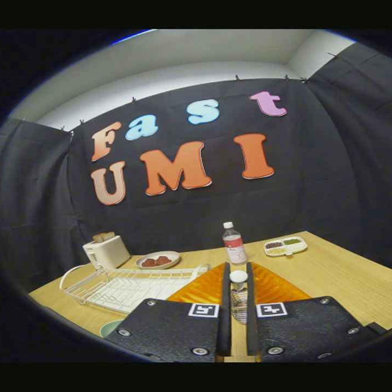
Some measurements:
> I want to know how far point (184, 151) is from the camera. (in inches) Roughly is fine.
33 in.
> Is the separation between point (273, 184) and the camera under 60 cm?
No.
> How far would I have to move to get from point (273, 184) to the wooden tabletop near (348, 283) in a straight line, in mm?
604 mm.
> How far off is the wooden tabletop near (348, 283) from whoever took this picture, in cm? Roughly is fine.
24 cm.
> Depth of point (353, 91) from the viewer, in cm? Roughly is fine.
48 cm.
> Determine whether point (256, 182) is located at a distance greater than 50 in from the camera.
No.
